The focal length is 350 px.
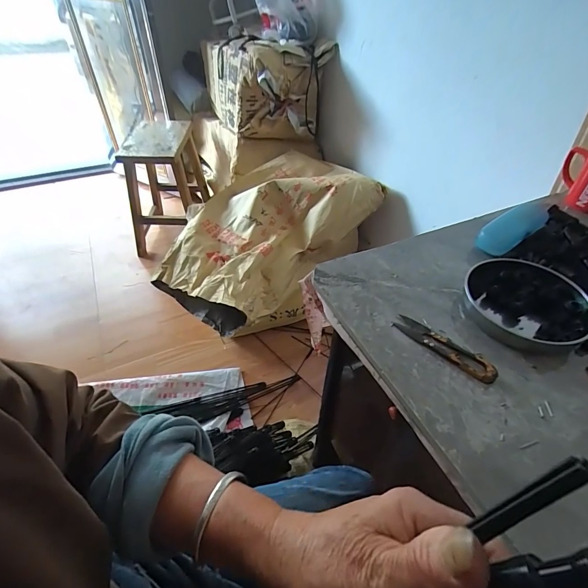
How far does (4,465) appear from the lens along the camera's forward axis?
15.0 centimetres

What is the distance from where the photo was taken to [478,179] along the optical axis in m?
1.793

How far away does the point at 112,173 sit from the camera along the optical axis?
8.228 ft

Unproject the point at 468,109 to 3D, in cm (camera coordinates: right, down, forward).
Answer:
(80.1, -84.6, 162.2)

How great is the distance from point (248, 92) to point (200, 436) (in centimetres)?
137.1

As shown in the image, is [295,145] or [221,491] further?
[295,145]

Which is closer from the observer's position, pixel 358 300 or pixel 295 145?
pixel 358 300

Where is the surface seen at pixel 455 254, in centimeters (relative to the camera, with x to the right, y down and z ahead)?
(24.1, -5.9, 52.8)

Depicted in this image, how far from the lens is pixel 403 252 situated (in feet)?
1.739

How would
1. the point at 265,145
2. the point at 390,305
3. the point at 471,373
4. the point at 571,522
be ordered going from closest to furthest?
the point at 571,522
the point at 471,373
the point at 390,305
the point at 265,145

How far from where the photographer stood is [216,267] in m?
1.138

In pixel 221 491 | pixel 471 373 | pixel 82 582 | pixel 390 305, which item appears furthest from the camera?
pixel 390 305

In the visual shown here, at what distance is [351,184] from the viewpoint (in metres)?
1.233

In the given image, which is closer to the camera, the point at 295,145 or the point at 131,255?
the point at 295,145

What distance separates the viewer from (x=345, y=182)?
1233mm

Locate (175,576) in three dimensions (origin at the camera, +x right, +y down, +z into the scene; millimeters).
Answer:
(-120, 288, 357)

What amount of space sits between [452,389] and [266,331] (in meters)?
1.087

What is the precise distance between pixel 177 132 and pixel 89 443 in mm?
1689

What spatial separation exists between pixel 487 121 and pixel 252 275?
1388mm

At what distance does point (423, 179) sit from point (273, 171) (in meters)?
0.851

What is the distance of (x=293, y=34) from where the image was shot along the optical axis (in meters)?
1.383

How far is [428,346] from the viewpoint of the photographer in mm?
401

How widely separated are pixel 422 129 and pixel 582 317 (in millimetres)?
1458
